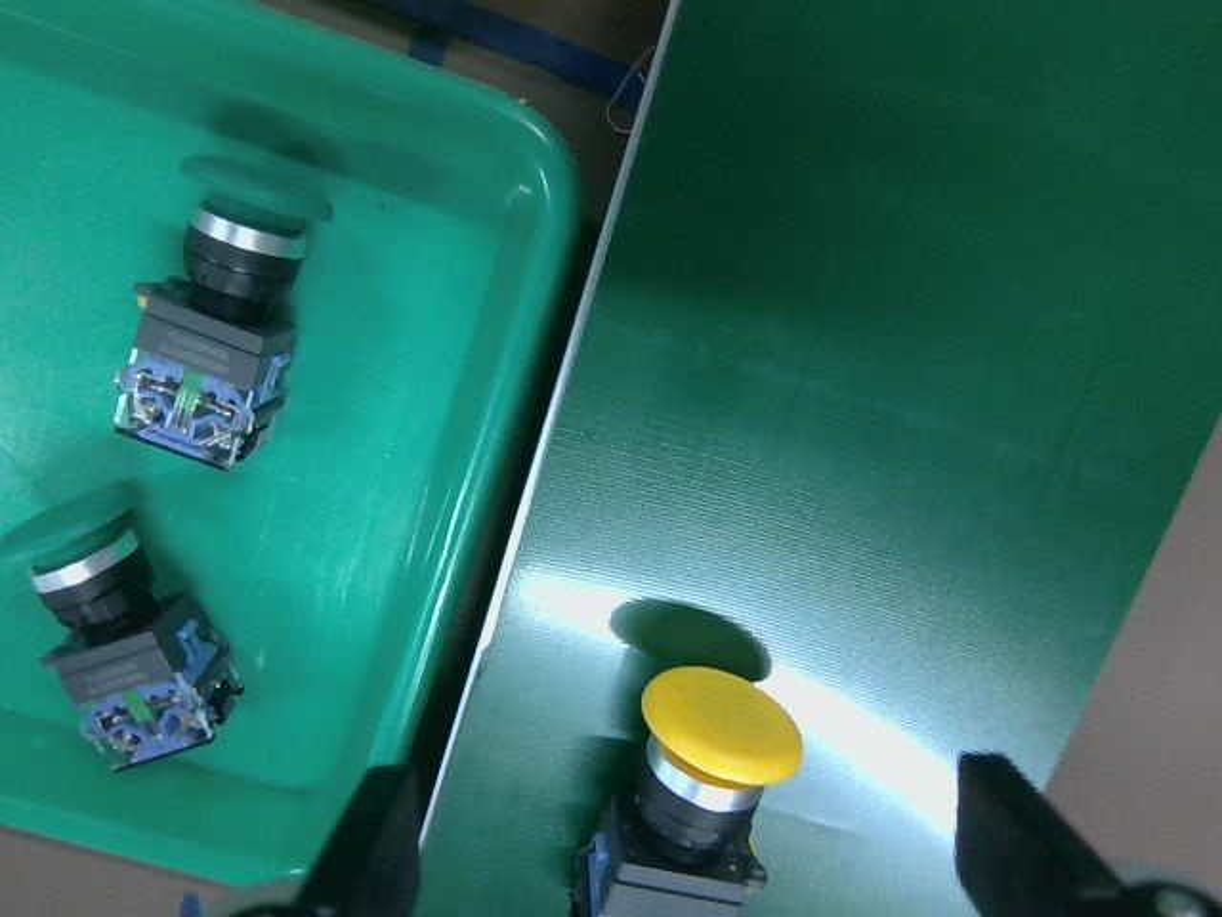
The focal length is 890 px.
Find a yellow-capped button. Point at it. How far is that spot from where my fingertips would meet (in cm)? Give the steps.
Where the fingertips would meet: pixel (680, 778), depth ≈ 16.0 cm
Yellow-capped button: pixel (711, 717), depth ≈ 20.6 cm
Ahead = object depth - fingertip depth = 20.6 - 16.0 = 4.6 cm
Right of the fingertips ≈ 1.1 cm
Down from the fingertips ≈ 0.2 cm
Distance = √(ahead² + right² + down²) = √(4.6² + 1.1² + 0.2²) = 4.7 cm
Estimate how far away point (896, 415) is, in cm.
20.6
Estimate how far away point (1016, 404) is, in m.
0.20
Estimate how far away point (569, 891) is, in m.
0.23
